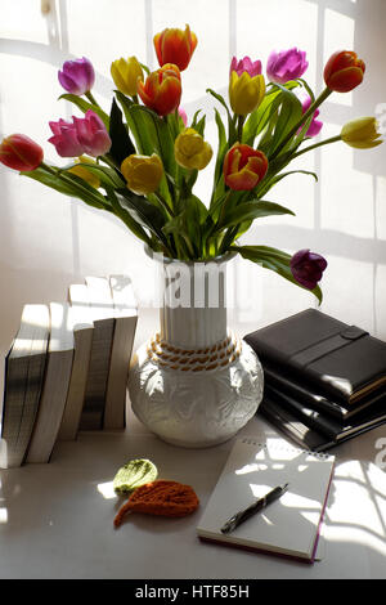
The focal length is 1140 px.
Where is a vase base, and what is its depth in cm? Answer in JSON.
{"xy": [196, 398], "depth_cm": 156.6}
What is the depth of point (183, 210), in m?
1.483
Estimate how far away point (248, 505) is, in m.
1.498
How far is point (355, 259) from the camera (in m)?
2.018
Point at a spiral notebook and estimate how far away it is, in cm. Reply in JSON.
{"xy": [281, 514], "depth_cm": 148.7}
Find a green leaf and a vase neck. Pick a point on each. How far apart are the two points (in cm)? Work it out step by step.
Green leaf: pixel (274, 263), depth ≈ 155.5 cm
Vase neck: pixel (193, 304), depth ≈ 157.7 cm
Gap in the image plane ≈ 12.5 cm
Depth gap = 157.7 − 155.5 = 2.2 cm
Straight-line distance = √(gap in the image plane² + depth gap²) = √(12.5² + 2.2²) = 12.7 cm
